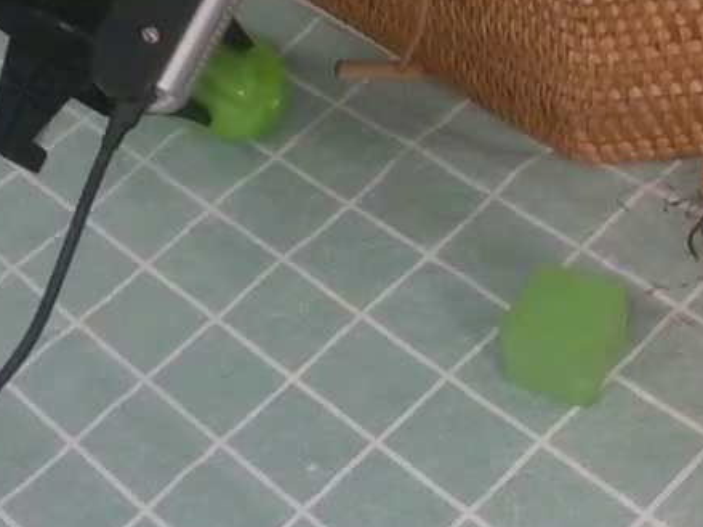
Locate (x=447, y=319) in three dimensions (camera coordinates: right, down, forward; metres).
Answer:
(0.039, 0.023, 0.591)

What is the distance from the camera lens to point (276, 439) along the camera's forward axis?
1.860ft

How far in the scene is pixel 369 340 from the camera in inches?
23.29

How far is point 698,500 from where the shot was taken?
0.519 m

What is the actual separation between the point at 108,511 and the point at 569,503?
177 millimetres

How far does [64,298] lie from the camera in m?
0.636

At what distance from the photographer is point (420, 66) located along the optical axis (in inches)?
26.72

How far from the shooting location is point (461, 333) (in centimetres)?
58.4

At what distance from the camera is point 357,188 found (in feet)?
2.121

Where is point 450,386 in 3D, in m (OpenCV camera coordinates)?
(0.039, 0.048, 0.569)

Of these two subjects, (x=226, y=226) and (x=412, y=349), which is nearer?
(x=412, y=349)

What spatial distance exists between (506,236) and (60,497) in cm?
21.3

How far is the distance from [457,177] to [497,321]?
0.082 m

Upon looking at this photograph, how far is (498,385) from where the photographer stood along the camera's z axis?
1.857 feet

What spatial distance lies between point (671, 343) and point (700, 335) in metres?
0.011

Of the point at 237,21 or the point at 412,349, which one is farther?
the point at 237,21

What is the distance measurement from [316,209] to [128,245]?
0.282 ft

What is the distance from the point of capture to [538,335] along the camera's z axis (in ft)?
1.764

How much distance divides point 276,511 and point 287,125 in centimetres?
20.7

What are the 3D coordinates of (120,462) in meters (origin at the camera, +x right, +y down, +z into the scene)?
(-0.092, 0.079, 0.573)

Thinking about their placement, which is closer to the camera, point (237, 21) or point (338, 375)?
point (338, 375)
